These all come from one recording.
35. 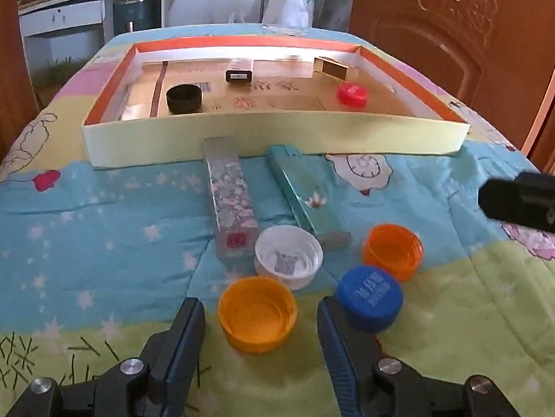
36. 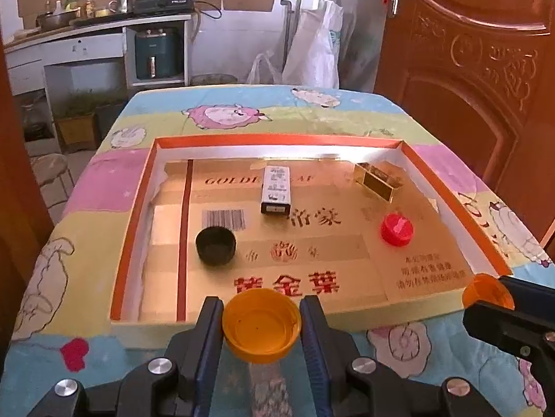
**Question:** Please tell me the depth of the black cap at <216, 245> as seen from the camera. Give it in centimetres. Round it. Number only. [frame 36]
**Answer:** 23

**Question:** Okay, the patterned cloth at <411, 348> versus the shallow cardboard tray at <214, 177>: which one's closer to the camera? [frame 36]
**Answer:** patterned cloth

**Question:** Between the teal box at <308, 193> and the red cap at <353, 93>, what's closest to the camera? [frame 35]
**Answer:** teal box

